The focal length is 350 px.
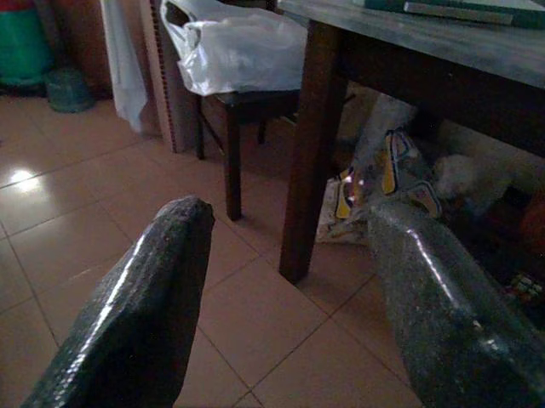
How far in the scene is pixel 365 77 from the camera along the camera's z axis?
545 mm

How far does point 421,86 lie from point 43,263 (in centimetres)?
104.9

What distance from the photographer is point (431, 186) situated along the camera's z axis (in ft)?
3.192

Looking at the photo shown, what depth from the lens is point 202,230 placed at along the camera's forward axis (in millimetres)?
88

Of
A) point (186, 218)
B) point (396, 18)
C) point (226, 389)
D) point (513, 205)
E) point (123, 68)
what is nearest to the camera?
point (186, 218)

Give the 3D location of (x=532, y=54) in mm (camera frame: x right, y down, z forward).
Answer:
(282, -159, 380)

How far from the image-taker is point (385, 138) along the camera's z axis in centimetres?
96.7

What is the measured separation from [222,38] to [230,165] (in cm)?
33.8

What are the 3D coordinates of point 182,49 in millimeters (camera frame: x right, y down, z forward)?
(-256, -420, 967)

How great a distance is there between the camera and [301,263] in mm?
935

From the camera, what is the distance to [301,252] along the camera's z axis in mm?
899

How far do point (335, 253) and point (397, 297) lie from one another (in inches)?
39.60

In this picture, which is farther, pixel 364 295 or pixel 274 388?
pixel 364 295

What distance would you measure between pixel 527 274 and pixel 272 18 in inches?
38.46

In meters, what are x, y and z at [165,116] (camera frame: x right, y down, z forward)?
(-0.422, -0.326, 1.347)

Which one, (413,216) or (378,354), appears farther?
(378,354)

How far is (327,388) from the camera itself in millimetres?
776

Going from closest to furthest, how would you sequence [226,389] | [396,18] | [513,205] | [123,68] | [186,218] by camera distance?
[186,218], [396,18], [226,389], [513,205], [123,68]

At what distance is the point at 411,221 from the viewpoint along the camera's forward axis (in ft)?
0.264

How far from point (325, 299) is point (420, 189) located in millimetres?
405

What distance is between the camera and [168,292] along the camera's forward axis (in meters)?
0.064

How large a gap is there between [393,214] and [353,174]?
102.6 centimetres

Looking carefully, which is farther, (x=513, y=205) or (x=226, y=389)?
(x=513, y=205)
